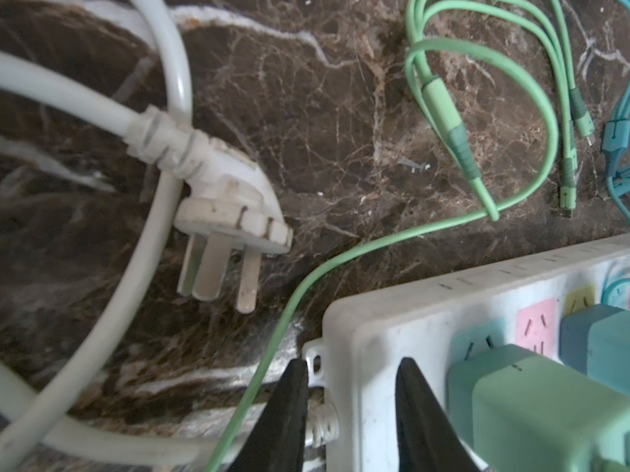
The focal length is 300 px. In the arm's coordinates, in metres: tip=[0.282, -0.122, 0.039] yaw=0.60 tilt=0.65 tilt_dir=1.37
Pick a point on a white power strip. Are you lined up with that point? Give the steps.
White power strip: pixel (413, 323)
Spot straight below the gripper: (343, 365)
Offset right in the picture ≈ 0.025 m
Offset up in the picture ≈ 0.011 m
Picture right, in the arm's axes = (cos(yaw), sin(yaw)) = (cos(0.60), sin(0.60)) = (0.825, 0.565)
Picture up, in the arm's axes = (-sin(yaw), cos(yaw)) = (-0.565, 0.825)
Move = offset right × picture right + offset up × picture up = 0.025 × (0.825, 0.565) + 0.011 × (-0.565, 0.825) = (0.014, 0.023) m
New position = tip + move = (0.282, -0.122) + (0.014, 0.023) = (0.296, -0.099) m
Length of the move = √(0.014² + 0.023²) = 0.027 m
Lined up (within 0.02 m)? 0.027 ≥ 0.02, so no
